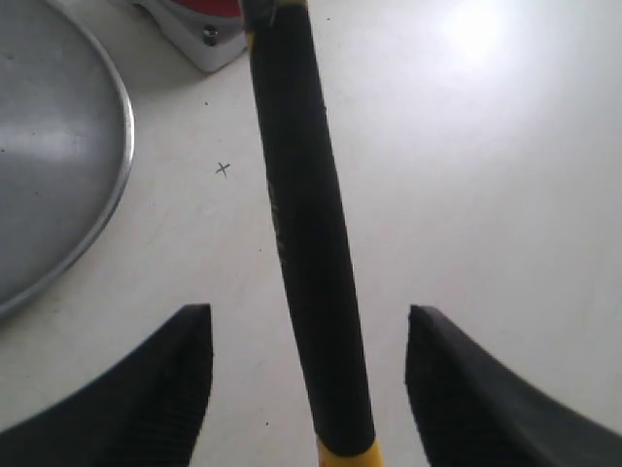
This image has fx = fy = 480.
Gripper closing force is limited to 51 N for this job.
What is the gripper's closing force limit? 51 N.
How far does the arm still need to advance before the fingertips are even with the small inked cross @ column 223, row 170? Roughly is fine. about 16 centimetres
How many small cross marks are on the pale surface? There is one small cross mark.
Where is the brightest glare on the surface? Near the top right.
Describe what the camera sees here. A long black bar with yellow at its ends runs down the middle of the view over a pale, flat surface. Part of a round grey metal object is on the left, and a piece of something red and grey shows at the top. Two blurry dark gripper fingers reach in from the bottom corners.
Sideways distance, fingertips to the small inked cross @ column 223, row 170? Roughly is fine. left 5 centimetres
